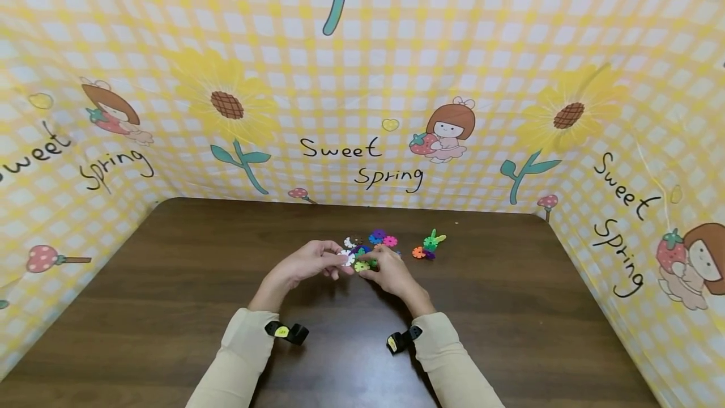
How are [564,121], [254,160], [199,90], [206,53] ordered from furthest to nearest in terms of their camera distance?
[254,160] > [564,121] > [199,90] > [206,53]

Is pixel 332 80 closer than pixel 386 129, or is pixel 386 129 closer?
pixel 332 80

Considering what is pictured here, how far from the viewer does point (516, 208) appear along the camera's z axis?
736 mm

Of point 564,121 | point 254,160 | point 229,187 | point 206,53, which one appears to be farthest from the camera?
point 229,187

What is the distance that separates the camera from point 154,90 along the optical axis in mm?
482

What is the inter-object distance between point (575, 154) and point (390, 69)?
459 mm

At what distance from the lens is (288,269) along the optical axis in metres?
0.425

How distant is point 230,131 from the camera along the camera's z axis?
0.538m

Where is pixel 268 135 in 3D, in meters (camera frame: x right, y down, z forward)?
(-0.203, -0.148, 0.531)

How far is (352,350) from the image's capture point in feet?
1.520

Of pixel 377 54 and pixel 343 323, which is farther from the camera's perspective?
pixel 343 323

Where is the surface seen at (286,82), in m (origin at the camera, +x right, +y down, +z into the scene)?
(-0.139, -0.215, 0.438)

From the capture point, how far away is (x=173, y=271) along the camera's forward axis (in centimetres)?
56.6

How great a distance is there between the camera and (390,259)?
1.714 feet

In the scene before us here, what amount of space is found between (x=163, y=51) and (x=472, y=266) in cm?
71.1

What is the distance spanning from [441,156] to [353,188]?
0.221 metres

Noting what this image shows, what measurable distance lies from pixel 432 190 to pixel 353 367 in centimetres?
43.9

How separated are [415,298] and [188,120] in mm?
555

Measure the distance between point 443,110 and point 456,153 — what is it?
0.110 meters

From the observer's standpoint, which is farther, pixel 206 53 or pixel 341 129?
pixel 341 129

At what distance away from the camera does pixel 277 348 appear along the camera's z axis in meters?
0.460

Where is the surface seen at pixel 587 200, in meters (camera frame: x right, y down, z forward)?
(0.458, -0.010, 0.592)

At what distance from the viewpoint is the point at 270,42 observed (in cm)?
39.2
